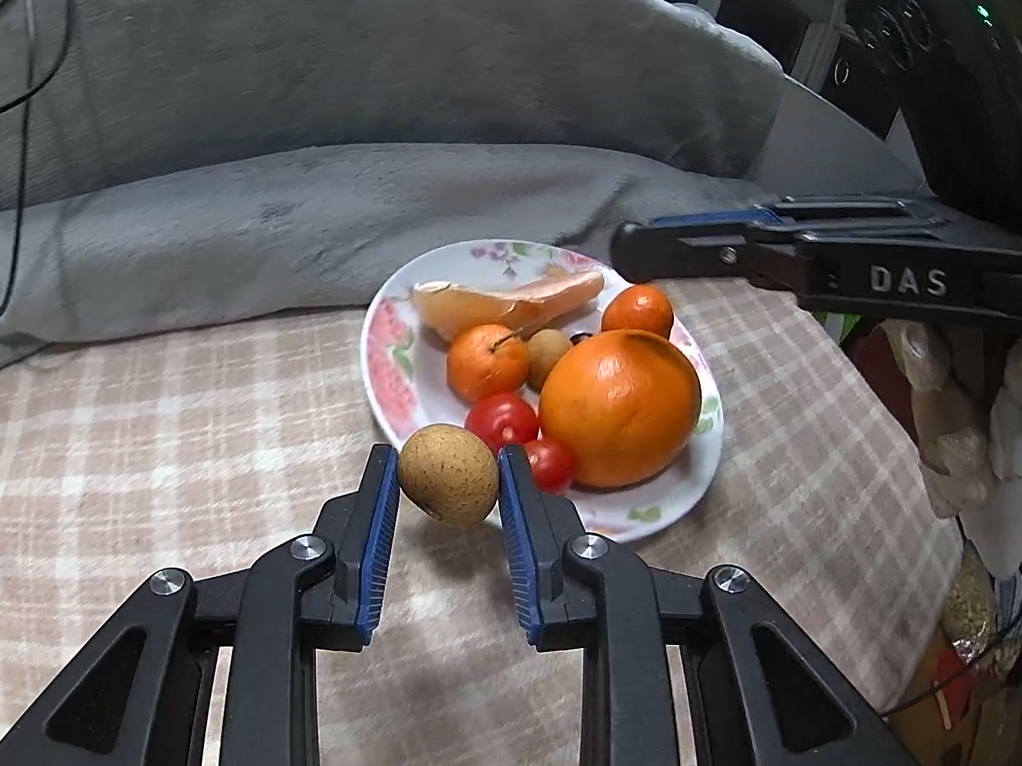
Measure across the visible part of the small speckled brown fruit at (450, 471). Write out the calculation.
Actual size: about 2.3 cm
Endpoints: (426, 512), (473, 434)
Size in the image = sqrt((473 - 426)^2 + (512 - 434)^2) = 91 px
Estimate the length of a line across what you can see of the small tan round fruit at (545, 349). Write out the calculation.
Actual size: about 2.5 cm
Endpoints: (528, 373), (559, 331)
Size in the image = sqrt((559 - 528)^2 + (373 - 331)^2) = 52 px
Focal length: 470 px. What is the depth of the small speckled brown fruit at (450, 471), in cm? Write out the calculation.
Depth = focal length * actual size / size in the image = 470 * 2.3 / 91 = 11.9 cm
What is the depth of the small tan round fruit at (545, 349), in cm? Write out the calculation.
Depth = focal length * actual size / size in the image = 470 * 2.5 / 52 = 22.6 cm
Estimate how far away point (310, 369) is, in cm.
22.6
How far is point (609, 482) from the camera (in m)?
0.173
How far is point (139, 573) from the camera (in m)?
0.139
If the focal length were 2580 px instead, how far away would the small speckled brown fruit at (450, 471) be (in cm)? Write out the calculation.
Depth = focal length * actual size / size in the image = 2580 * 2.3 / 91 = 65.2 cm
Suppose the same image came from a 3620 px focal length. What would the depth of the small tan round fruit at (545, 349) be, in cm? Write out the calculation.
Depth = focal length * actual size / size in the image = 3620 * 2.5 / 52 = 174.0 cm
